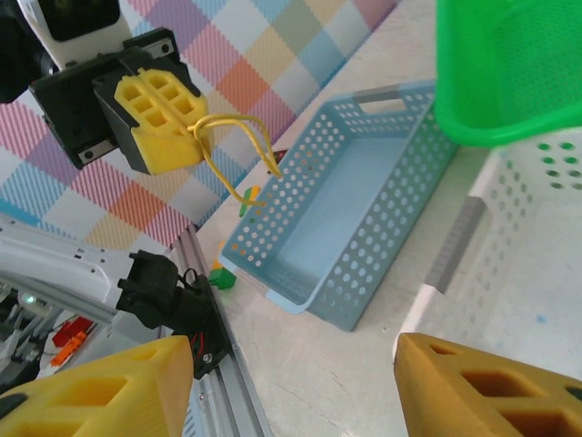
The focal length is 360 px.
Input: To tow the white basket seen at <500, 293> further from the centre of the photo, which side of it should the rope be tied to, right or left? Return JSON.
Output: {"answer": "right"}
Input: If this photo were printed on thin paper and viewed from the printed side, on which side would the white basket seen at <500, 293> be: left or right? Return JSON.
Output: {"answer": "right"}
